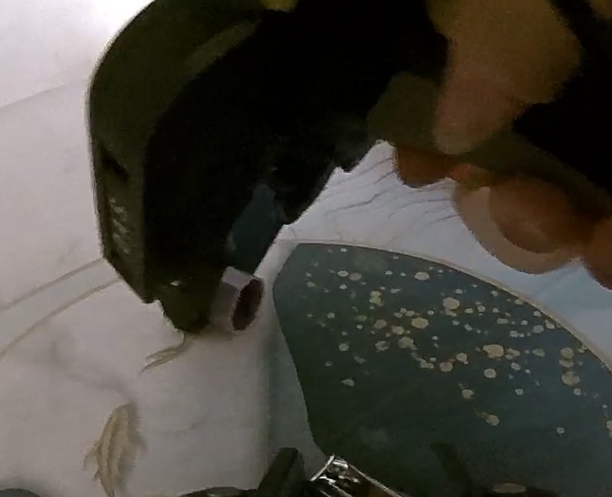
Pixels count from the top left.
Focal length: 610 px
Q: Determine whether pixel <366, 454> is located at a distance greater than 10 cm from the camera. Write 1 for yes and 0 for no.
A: 1
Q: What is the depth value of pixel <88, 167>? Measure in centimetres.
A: It's roughly 36 cm from the lens.
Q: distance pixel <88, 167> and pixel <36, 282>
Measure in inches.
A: Best guess: 5 in.
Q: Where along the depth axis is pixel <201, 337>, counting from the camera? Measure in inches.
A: Roughly 9 in.
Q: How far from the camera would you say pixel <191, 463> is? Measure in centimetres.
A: The depth is 18 cm.
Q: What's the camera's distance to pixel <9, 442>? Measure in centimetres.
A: I'd say 19 cm.
